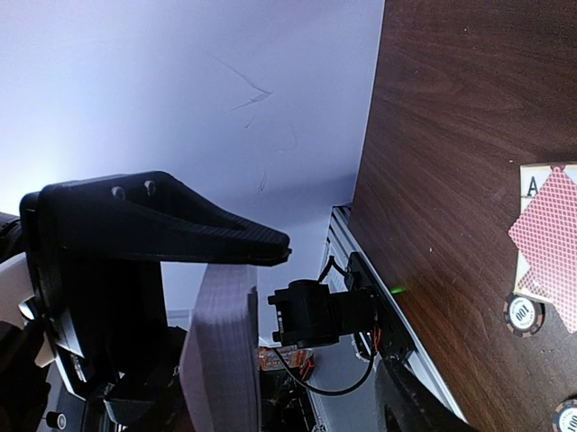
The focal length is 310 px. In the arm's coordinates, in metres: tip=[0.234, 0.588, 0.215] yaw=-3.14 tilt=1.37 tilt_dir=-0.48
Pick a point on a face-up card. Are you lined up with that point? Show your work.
Face-up card: pixel (549, 235)
Spot straight below the gripper: right of the picture
Gap right in the picture ~ -0.019 m
Gap up in the picture ~ 0.041 m
Picture right, in the arm's axes = (cos(yaw), sin(yaw)) = (cos(-3.14), sin(-3.14)) = (-1.000, -0.002)
Picture up, in the arm's axes = (-sin(yaw), cos(yaw)) = (0.002, -1.000)
Move = gap right * picture right + gap up * picture up = -0.019 * (-1.000, -0.002) + 0.041 * (0.002, -1.000) = (0.019, -0.041) m
Target = tip + move = (0.234, 0.588) + (0.019, -0.041) = (0.253, 0.547) m
Distance to move = sqrt(0.019**2 + (-0.041)**2) = 0.045 m
Lined up (within 0.02 m)? 0.045 >= 0.02, so no
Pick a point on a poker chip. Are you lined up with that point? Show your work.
Poker chip: pixel (523, 312)
Spot straight below the gripper: right of the picture
Gap right in the picture ~ -0.052 m
Gap up in the picture ~ -0.021 m
Picture right, in the arm's axes = (cos(yaw), sin(yaw)) = (cos(-3.14), sin(-3.14)) = (-1.000, -0.002)
Picture up, in the arm's axes = (-sin(yaw), cos(yaw)) = (0.002, -1.000)
Move = gap right * picture right + gap up * picture up = -0.052 * (-1.000, -0.002) + (-0.021) * (0.002, -1.000) = (0.052, 0.021) m
Target = tip + move = (0.234, 0.588) + (0.052, 0.021) = (0.286, 0.609) m
Distance to move = sqrt(0.052**2 + 0.021**2) = 0.056 m
Lined up (within 0.02 m)? 0.056 >= 0.02, so no
